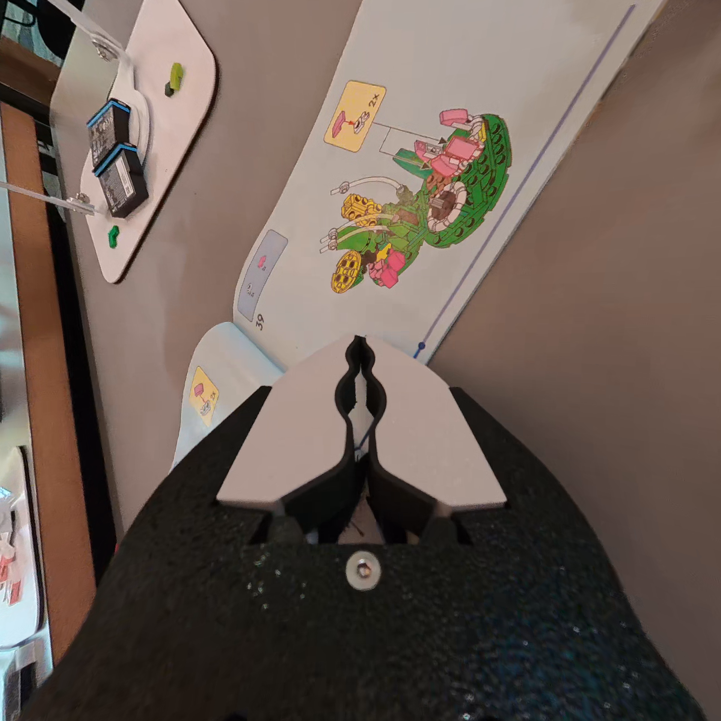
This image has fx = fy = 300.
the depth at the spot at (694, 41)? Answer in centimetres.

~8.9 cm

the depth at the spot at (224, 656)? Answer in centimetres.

~4.1 cm

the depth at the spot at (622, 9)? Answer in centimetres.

~9.7 cm

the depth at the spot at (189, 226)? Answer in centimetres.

~23.2 cm

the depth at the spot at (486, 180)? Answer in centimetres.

~11.9 cm

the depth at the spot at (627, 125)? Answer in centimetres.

~9.7 cm

